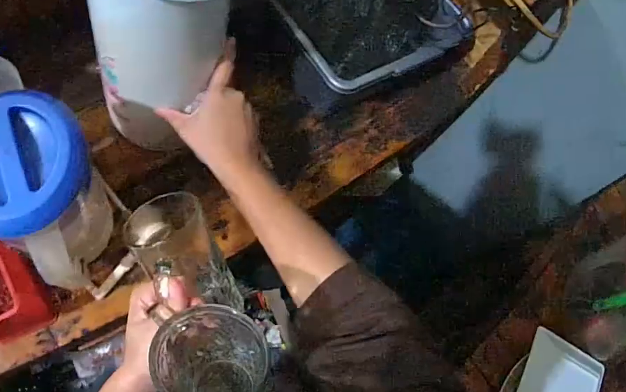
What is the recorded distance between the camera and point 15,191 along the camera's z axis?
0.896ft

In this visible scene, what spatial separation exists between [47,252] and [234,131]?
0.229 metres

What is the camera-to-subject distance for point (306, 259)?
38.6cm

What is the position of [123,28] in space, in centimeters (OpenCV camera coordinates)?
(-17.3, -15.2, 34.5)

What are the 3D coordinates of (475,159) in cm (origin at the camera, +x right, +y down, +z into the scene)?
(39.9, -7.7, 99.6)

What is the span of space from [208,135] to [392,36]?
1.105 feet

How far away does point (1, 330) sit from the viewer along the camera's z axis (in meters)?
0.403

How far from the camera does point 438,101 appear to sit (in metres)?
0.759

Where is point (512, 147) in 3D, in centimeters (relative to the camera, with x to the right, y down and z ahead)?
(46.6, -9.4, 91.6)

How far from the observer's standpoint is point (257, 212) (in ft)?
1.358

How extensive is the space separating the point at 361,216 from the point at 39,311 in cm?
105.6

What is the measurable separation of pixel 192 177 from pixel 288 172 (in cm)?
14.3

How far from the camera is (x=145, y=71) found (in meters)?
0.403

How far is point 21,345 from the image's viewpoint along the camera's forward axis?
16.57 inches

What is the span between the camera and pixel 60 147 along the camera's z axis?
0.968ft

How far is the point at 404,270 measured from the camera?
4.461ft
